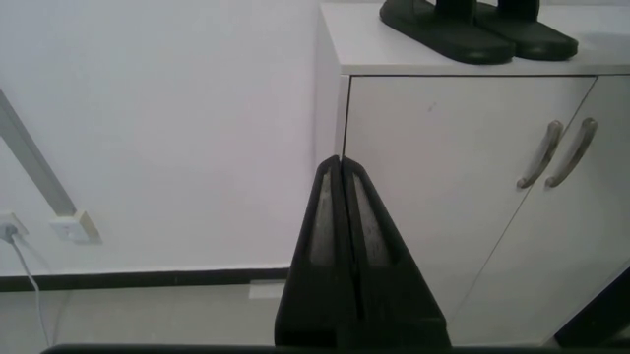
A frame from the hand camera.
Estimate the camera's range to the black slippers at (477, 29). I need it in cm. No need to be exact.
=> 31
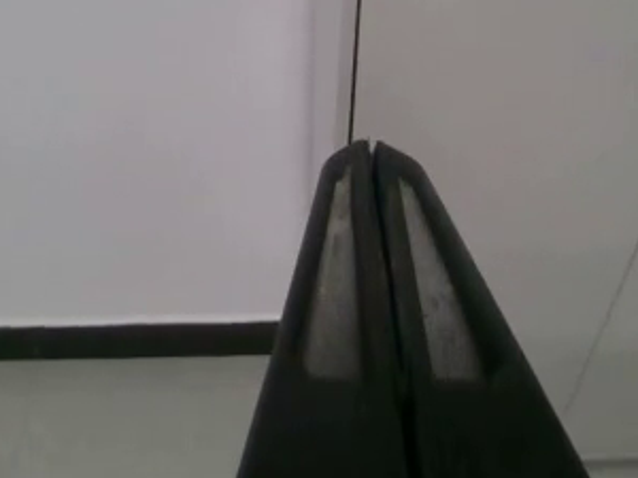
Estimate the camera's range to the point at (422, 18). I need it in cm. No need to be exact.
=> 40
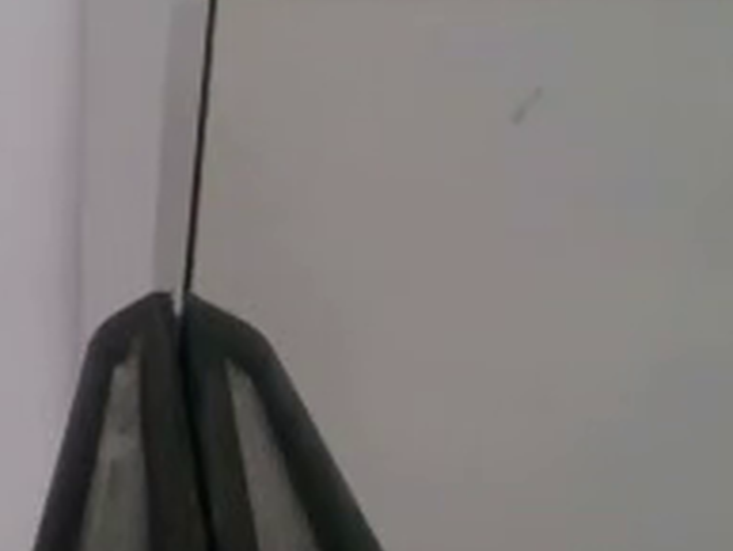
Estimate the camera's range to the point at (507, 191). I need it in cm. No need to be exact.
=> 34
